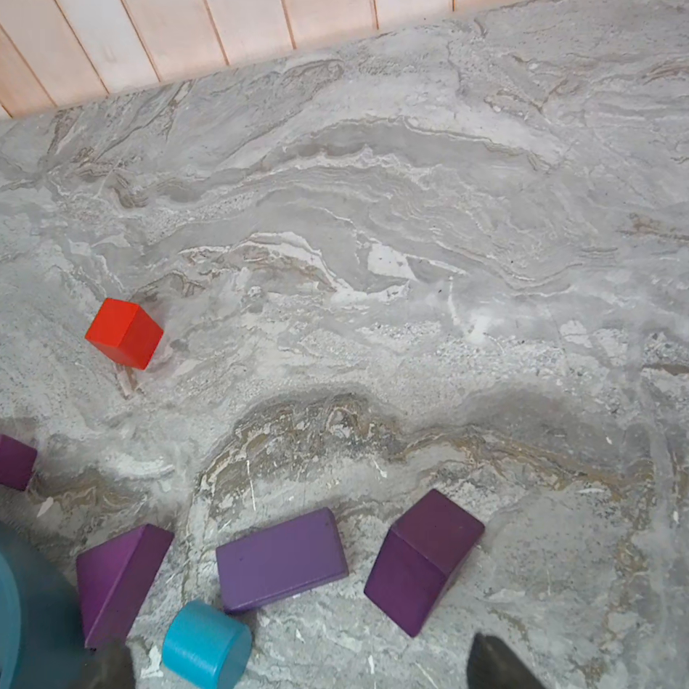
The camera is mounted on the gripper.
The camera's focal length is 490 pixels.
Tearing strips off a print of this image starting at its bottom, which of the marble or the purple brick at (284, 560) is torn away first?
the purple brick

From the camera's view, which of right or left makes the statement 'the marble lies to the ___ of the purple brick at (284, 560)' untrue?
left

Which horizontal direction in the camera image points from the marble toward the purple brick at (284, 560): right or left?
left

